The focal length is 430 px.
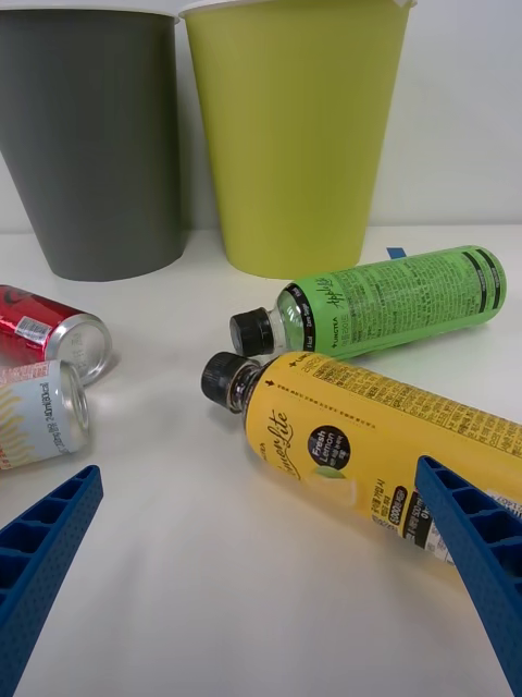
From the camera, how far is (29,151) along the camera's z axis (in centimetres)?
38.2

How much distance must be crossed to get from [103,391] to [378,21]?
0.342 m

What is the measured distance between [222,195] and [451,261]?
23.5 centimetres

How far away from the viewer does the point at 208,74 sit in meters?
0.362

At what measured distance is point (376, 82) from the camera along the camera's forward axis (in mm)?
350

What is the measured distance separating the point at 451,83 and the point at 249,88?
0.286m

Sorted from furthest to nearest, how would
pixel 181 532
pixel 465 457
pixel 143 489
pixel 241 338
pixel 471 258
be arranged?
pixel 471 258 → pixel 241 338 → pixel 143 489 → pixel 181 532 → pixel 465 457

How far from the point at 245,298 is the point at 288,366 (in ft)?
0.696

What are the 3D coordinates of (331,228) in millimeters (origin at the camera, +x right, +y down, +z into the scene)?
(70, -118, 416)

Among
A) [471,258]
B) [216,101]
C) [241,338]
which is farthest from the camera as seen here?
[216,101]

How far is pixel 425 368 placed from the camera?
307 mm

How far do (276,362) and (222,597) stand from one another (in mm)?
106

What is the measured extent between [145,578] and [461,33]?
1.929ft

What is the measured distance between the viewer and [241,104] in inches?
13.95

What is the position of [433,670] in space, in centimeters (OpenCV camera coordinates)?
(6.3, 11.7, 15.4)

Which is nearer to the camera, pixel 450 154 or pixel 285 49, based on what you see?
pixel 285 49

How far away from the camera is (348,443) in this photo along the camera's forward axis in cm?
17.8

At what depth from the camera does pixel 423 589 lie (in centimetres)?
17.7

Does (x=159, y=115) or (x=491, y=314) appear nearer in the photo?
(x=491, y=314)

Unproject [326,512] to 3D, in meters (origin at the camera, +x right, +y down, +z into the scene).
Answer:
(0.033, 0.081, 0.211)

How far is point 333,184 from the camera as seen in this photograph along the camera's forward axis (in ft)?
1.276

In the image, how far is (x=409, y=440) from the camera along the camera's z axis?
0.552 ft
